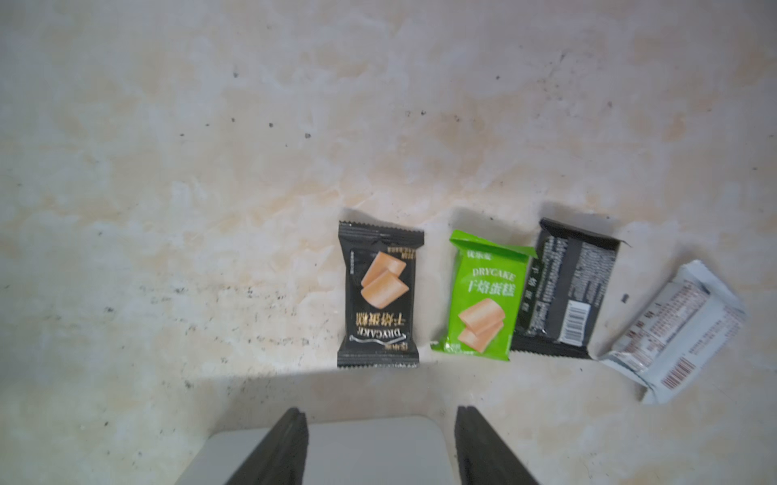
**Question:** What is the current distance between the fingertips and the black packet located at (378, 342), in m? Digits only.
**Answer:** 0.081

**Question:** how far left-right is the green packet located at (489, 270) relative to the hand
Measure in m. Digits only. Count right as positive.
**Answer:** +0.064

**Question:** Where is the green packet located at (489, 270) vertically relative to where my hand is pointing, in the wrist camera image, in m? Digits only. Count up as positive.
**Answer:** +0.004

**Question:** If I wanted my jaws lined up with the white packet located at (694, 315), how far would I slide sideways, in m? Digits only. Positive means right.
**Answer:** +0.195

**Question:** Moving forward 0.1 m along where it's aimed, does the hand stay short of the white packet located at (694, 315)? (yes/no)
**Answer:** No

**Question:** What's the along-axis gap between the gripper tips and the green packet located at (489, 270), in m? Digits only.
**Answer:** 0.084

